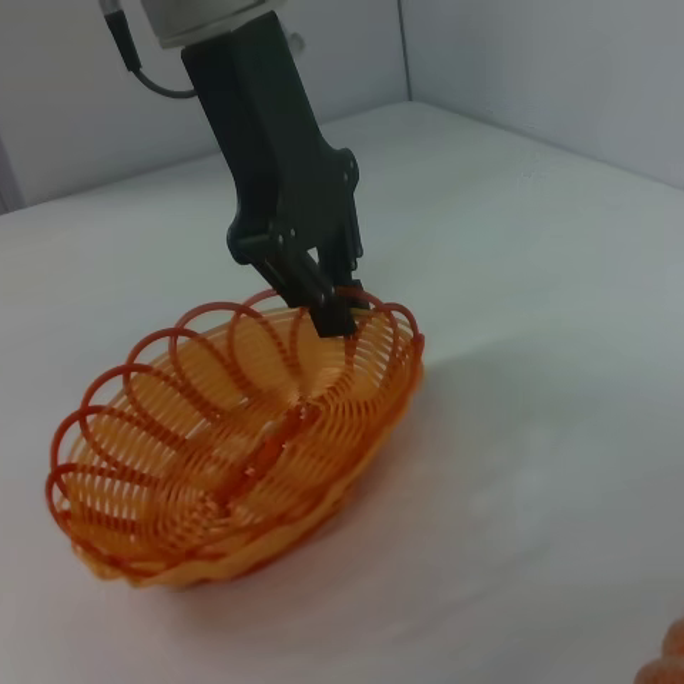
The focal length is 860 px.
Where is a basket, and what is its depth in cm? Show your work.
Position in the image: (230, 442)
Edge pixels: (84, 560), (382, 302)
Size in pixels = sqrt((382 - 84)^2 + (560 - 302)^2) = 394 px
Actual size ≈ 17.4 cm
Depth = focal length * actual size / size in pixels = 860 * 17.4 / 394 = 38.0 cm
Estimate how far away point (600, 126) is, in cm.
64.1
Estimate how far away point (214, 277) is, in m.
0.58
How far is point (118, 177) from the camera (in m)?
0.80
